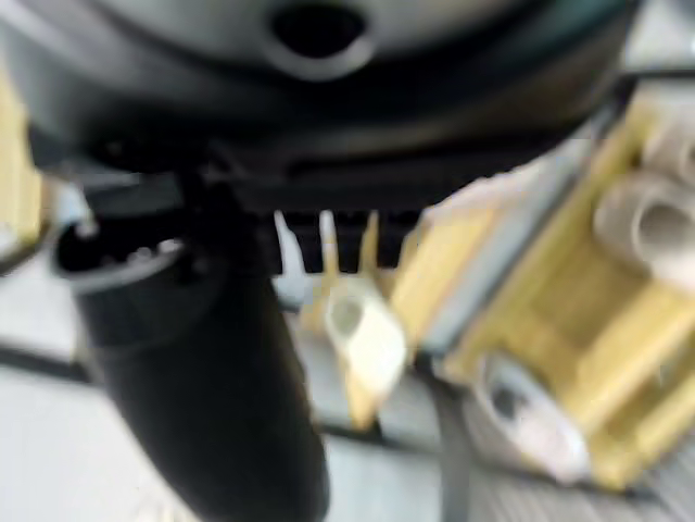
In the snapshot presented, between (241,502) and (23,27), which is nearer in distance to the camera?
(23,27)

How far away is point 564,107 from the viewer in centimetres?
4.8

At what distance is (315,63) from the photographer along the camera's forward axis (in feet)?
0.134

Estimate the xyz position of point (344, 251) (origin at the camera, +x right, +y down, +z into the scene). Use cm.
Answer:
(-0.1, -0.7, 12.5)

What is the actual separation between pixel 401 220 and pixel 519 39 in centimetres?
6.8

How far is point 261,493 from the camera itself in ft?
0.259

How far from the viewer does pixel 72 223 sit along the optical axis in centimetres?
5.6

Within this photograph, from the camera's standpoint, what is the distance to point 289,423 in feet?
0.257

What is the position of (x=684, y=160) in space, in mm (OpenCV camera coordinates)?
(462, -151, 442)

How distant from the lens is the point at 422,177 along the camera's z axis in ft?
0.190

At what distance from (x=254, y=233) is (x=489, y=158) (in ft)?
0.157

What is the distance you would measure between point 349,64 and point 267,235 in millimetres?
83

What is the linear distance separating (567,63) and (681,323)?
60.6cm

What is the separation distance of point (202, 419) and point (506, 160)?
7.3cm

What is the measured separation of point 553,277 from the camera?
2.134ft

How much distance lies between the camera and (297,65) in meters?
0.041

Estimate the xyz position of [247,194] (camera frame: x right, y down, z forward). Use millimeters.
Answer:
(-19, -15, 63)

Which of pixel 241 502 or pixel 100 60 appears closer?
pixel 100 60

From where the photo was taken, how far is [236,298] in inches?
2.48

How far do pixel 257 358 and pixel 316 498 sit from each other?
54 millimetres

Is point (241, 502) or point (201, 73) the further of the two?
point (241, 502)
